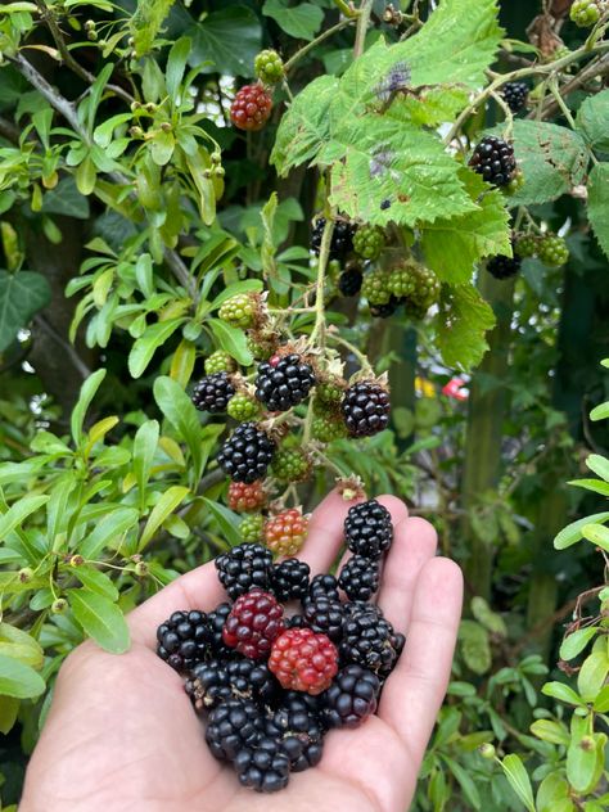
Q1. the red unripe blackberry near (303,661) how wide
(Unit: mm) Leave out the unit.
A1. 21

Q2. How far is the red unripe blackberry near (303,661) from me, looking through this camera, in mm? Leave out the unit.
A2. 331

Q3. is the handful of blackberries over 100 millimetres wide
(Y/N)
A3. N.

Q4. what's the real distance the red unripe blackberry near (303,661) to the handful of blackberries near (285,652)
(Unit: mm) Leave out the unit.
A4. 7

